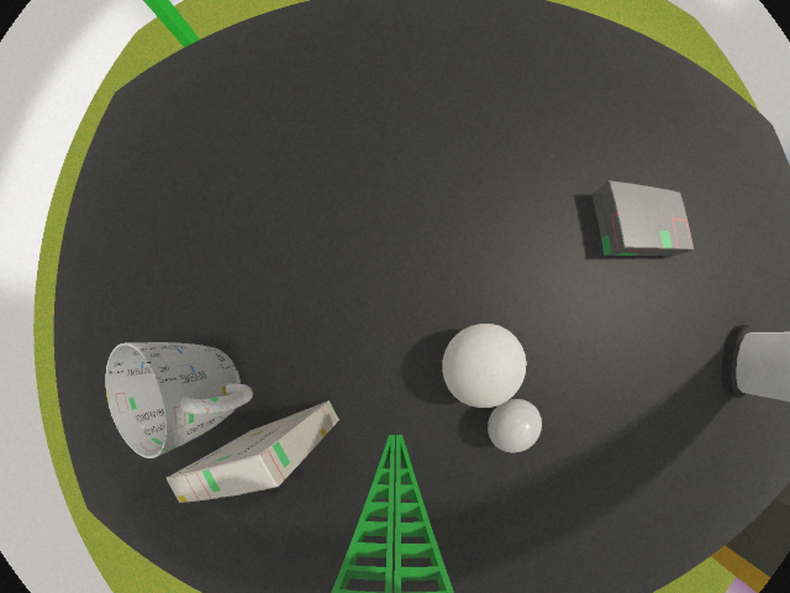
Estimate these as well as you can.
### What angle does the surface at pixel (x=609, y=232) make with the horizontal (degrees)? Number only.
90

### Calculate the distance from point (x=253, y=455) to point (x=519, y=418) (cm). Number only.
16

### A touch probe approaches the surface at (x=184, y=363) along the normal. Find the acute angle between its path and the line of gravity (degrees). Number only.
88

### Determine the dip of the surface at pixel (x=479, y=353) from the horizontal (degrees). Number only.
29

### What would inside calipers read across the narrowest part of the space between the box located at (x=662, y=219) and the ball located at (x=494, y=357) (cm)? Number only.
12

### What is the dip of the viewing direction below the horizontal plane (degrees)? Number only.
83

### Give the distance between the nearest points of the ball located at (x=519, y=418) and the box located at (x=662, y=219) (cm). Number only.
14

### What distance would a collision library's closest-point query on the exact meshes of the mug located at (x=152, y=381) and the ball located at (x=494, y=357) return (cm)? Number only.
13

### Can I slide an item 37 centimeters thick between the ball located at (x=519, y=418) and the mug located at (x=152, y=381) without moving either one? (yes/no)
no

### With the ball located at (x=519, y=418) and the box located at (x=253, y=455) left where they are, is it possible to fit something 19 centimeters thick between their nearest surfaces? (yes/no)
no

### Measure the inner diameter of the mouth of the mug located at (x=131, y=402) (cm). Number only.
8

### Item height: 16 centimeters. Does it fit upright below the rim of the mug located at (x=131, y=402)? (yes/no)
no

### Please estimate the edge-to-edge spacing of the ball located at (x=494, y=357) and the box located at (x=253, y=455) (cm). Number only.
9

